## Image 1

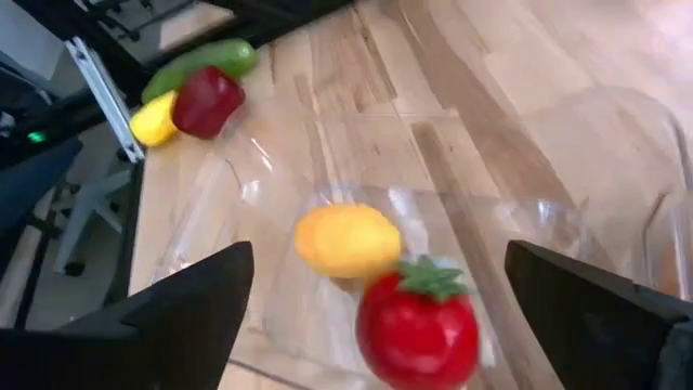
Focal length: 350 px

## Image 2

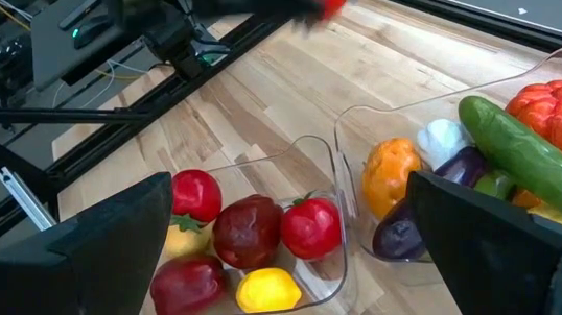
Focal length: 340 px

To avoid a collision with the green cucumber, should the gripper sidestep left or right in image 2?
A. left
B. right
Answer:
A.
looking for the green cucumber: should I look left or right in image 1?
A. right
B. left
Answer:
B.
